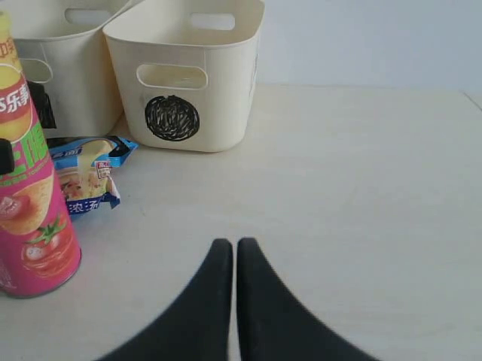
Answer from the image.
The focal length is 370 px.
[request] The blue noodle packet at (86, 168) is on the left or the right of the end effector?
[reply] Looks like left.
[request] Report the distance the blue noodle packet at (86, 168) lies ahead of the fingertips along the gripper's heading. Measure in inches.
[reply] Approx. 9.0 in.
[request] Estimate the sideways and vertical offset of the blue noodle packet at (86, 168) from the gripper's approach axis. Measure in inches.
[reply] It's 5.6 in to the left and 2.1 in down in the gripper's frame.
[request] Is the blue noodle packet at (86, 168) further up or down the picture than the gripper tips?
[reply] The blue noodle packet at (86, 168) is further up in the picture.
